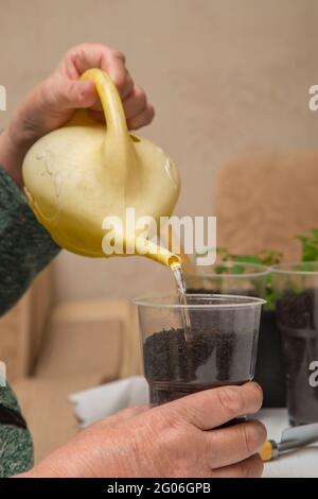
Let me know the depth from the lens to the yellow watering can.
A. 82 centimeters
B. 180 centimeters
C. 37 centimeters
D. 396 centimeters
A
